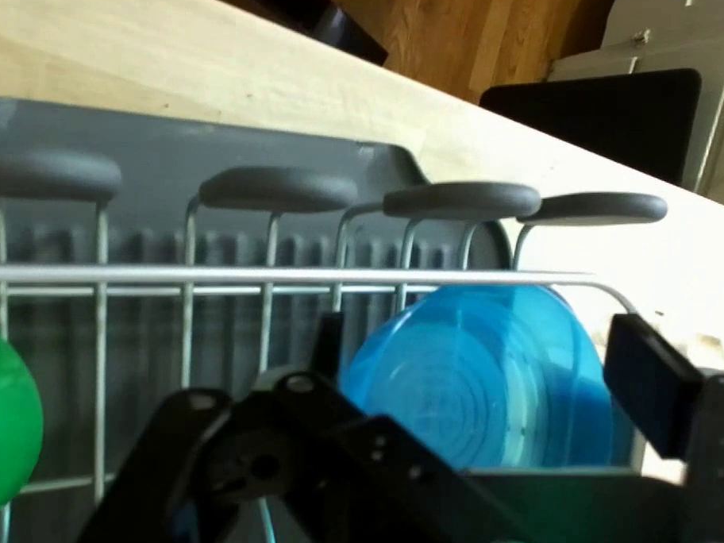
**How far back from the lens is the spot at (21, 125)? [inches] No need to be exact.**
About 9 in from the camera.

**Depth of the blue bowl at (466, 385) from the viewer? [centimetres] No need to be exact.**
Close to 27 cm.

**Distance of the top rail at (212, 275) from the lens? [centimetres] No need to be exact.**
That's 15 cm.

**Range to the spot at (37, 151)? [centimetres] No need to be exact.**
It's roughly 12 cm from the lens.

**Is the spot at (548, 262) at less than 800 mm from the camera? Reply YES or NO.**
YES

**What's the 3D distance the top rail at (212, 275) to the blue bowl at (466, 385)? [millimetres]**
That's roughly 158 mm.

